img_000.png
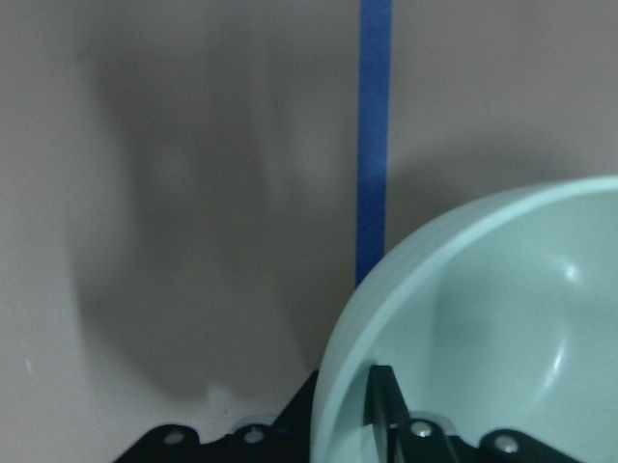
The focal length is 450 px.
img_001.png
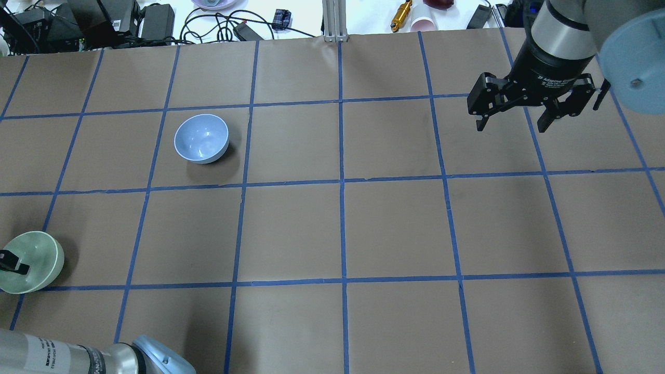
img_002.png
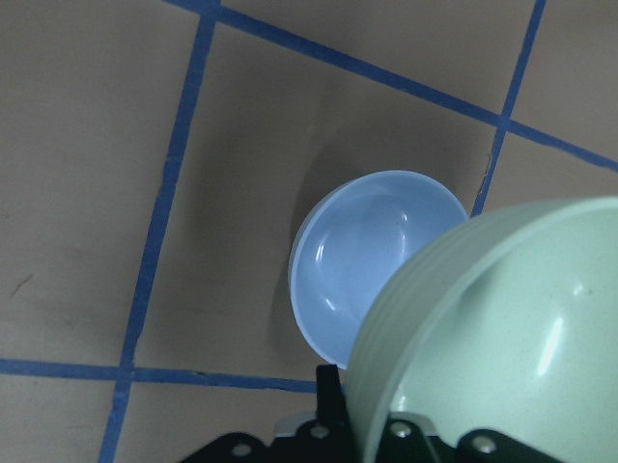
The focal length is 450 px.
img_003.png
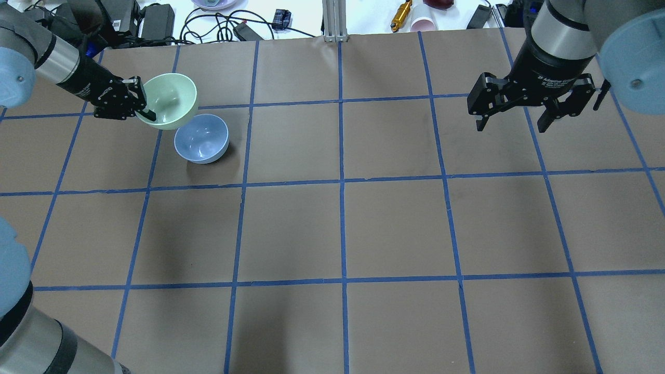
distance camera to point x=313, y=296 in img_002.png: 31.6 cm
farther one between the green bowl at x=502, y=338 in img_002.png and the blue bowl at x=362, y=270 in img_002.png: the blue bowl
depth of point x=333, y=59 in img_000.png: 13.6 cm
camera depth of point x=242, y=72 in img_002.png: 28.8 cm
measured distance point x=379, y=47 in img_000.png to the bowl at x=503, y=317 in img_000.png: 9.8 cm
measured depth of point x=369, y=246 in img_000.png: 15.1 cm
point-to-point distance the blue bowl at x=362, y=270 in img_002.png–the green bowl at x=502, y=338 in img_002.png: 17.2 cm
